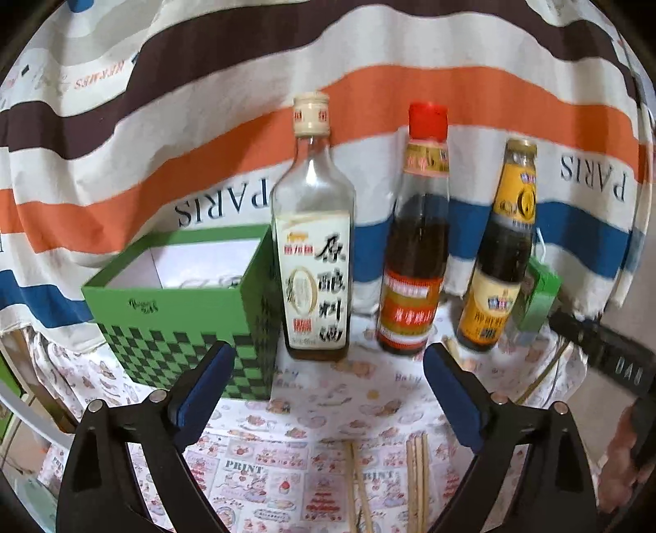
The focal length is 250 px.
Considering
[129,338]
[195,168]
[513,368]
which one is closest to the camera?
[129,338]

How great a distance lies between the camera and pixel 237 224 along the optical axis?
275mm

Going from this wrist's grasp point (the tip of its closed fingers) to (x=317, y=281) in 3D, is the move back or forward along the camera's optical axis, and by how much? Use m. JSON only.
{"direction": "forward", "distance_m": 0.086}

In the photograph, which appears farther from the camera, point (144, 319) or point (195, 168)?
point (195, 168)

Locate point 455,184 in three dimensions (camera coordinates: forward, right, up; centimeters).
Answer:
(22.3, 13.2, 9.2)

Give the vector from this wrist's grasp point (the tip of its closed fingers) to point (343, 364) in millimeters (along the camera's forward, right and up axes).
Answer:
(131, 19, -64)

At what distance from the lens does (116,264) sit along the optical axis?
0.680ft

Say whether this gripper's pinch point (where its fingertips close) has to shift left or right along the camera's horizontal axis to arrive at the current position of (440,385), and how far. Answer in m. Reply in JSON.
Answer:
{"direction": "right", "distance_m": 0.047}

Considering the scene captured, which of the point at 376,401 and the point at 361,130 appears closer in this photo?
the point at 361,130

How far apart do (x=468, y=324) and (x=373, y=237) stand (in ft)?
0.520

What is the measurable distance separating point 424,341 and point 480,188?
0.176 meters

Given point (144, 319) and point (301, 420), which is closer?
point (144, 319)

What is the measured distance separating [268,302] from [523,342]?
13.06 inches

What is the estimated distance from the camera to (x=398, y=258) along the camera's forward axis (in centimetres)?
22.6

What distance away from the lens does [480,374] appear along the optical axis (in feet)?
0.815

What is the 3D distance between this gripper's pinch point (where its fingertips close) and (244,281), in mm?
71

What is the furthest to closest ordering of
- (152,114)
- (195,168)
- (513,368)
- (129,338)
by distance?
1. (513,368)
2. (195,168)
3. (129,338)
4. (152,114)

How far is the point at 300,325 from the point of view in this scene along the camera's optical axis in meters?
0.240

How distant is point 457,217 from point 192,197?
29.8 centimetres

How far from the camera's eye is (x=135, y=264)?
0.243 m

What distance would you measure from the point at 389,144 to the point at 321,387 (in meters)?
0.241

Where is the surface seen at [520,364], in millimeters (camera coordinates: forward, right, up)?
(249, 261, -122)

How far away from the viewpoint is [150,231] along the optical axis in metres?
0.260

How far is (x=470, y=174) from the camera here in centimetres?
20.3

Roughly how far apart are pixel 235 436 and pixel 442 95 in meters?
0.496

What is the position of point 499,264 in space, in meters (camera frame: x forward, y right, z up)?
(0.212, 0.176, 0.010)

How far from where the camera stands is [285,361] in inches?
10.37
